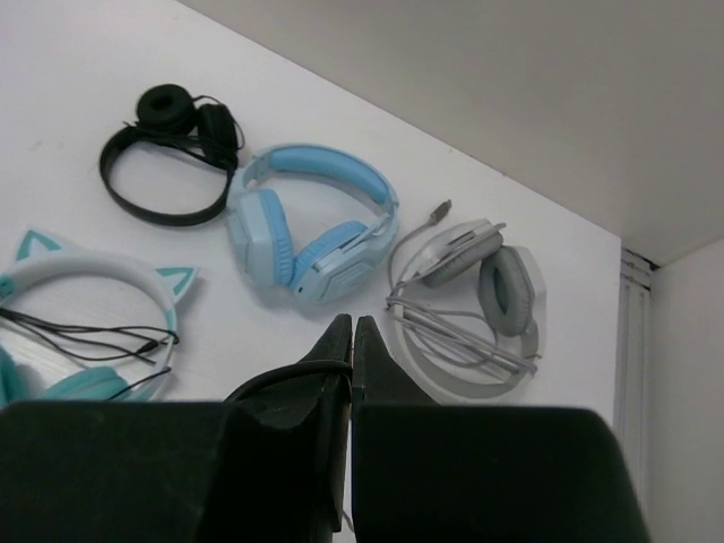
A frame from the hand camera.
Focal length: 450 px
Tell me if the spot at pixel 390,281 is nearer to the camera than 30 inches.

yes

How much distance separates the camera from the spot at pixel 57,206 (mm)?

Its depth is about 478 millimetres.

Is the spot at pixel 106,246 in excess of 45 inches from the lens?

no

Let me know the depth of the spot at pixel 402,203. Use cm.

I'd say 63.3 centimetres.

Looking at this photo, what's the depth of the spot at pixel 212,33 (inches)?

I'd say 25.8 inches.

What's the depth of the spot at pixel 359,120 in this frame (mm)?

Roughly 675 millimetres from the viewpoint.

